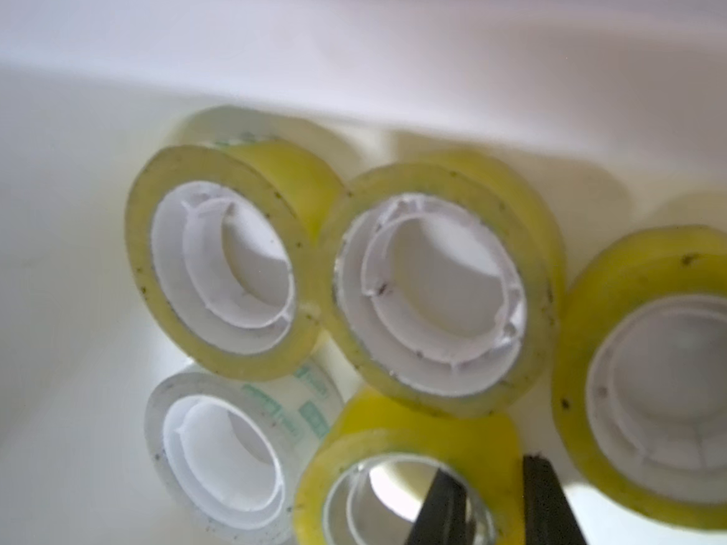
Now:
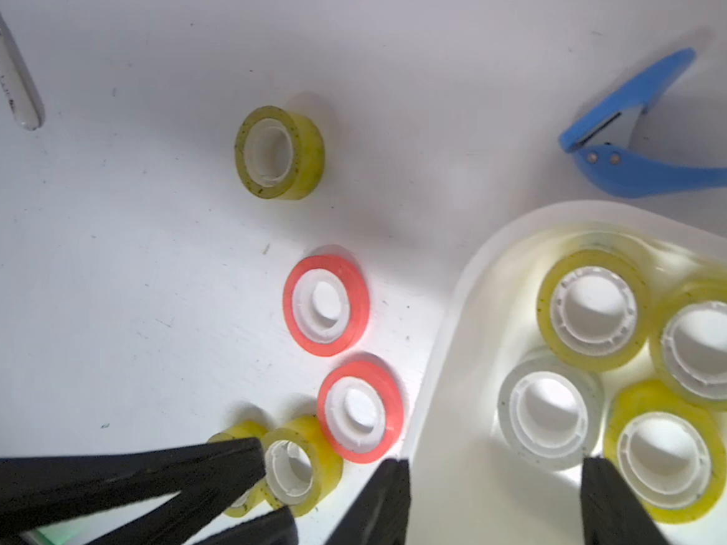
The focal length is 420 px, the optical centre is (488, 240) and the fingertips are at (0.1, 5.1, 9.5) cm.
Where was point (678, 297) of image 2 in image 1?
[337, 204]
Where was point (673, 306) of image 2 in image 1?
[334, 225]
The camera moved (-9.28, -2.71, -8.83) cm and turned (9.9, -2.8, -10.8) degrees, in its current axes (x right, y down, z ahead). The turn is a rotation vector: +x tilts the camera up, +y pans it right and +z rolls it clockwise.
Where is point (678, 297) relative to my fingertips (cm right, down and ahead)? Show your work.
In image 1: (337, 204)
Lens distortion: small
Without the rotation = (337, 204) rotated by (-9.9, 2.8, 10.8) degrees = (363, 251)
Shift in x = 363 − 678 = -315 px
Pixels from centre = 363 − 488 = -125 px
Depth = (focal length × move right − pixels from centre × move ahead) / shift = (420 × (-9.28) − (-125) × (-8.83)) / (-315) = (-3897.6 − 1103.75) / (-315) = -5001.35 / (-315) = 15.9 cm
Right of the camera ≈ 7.2 cm
Down from the camera ≈ 2.0 cm
Offset = (right, down, depth) − fingertips = (7.2, 2.0, 15.9) − (0.1, 5.1, 9.5) = (7.1, -3.1, 6.4) cm
If I closed now, would that point be between the fingertips? no
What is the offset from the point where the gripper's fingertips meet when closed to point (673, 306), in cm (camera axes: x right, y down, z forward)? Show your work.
In image 1: (334, 225)
Lens distortion: small
Without the rotation = (334, 225) rotated by (-9.9, 2.8, 10.8) degrees = (355, 271)
Shift in x = 355 − 673 = -318 px
Pixels from centre = 355 − 488 = -133 px
Depth = (focal length × move right − pixels from centre × move ahead) / shift = (420 × (-9.28) − (-133) × (-8.83)) / (-318) = (-3897.6 − 1174.39) / (-318) = -5071.99 / (-318) = 15.9 cm
Right of the camera ≈ 7.0 cm
Down from the camera ≈ 2.3 cm
Offset = (right, down, depth) − fingertips = (7.0, 2.3, 15.9) − (0.1, 5.1, 9.5) = (6.9, -2.8, 6.4) cm
If I closed now, would that point be between the fingertips? no
